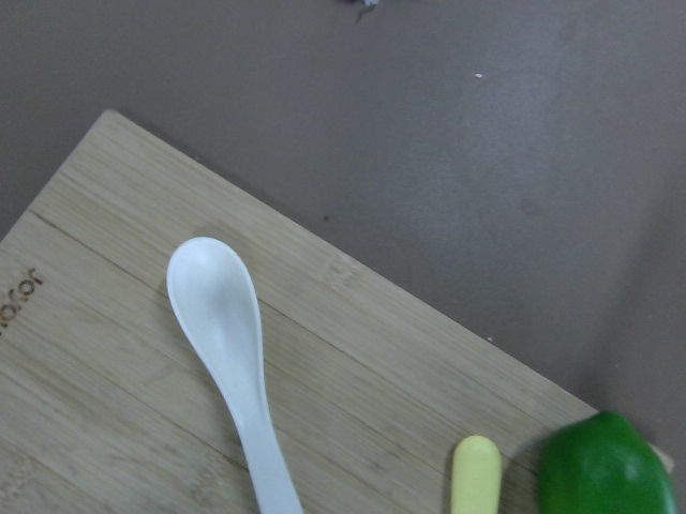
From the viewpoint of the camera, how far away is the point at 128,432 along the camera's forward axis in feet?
0.73

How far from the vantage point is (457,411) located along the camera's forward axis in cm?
23.5

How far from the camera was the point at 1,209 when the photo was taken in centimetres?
24.7

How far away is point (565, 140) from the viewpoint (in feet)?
0.93

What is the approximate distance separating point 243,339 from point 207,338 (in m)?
0.02

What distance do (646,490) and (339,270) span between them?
15.5cm

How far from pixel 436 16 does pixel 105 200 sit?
21.0 centimetres

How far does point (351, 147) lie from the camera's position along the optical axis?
0.888 feet

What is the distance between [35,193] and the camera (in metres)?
0.25

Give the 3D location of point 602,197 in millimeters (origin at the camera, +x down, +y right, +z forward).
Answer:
(-33, 145, 279)

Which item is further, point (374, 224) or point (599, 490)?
point (374, 224)

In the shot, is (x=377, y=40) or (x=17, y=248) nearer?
(x=17, y=248)

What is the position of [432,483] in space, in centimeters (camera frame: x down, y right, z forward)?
(10.5, 4.1, 22.8)

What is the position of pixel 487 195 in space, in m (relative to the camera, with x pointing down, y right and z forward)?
(-0.033, 0.079, 0.273)

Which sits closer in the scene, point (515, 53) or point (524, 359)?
point (524, 359)

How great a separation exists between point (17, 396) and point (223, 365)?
0.310 ft

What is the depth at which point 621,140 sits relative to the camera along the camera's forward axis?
0.937 ft

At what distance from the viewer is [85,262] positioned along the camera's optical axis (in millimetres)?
233

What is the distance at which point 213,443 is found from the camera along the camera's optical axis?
224mm

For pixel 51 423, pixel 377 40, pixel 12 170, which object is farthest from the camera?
pixel 377 40

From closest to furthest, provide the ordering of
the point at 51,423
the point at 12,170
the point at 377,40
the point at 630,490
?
the point at 630,490
the point at 51,423
the point at 12,170
the point at 377,40

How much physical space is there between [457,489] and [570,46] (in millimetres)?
255

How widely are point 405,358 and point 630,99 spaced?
206mm
